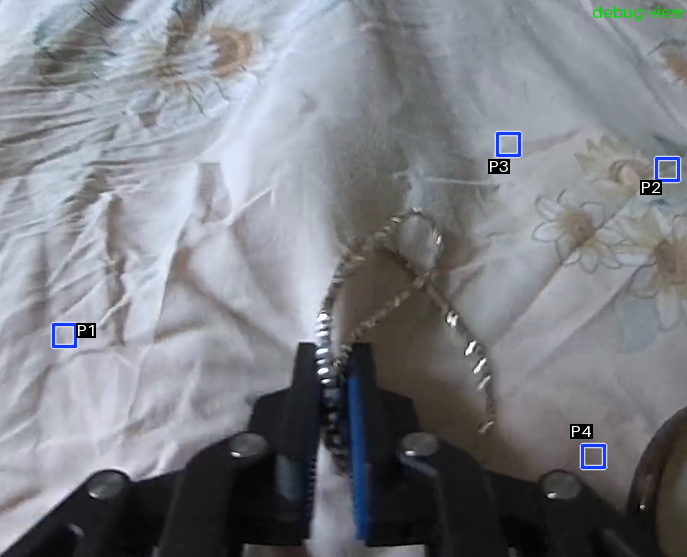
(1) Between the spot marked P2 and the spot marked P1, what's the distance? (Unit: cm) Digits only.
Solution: 27.0
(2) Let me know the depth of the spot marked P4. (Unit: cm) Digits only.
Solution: 12.0
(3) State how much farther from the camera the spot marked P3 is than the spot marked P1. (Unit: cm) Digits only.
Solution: 6.8
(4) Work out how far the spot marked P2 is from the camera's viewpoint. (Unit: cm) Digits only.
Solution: 18.7
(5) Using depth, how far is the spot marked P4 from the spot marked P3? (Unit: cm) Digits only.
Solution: 13.7
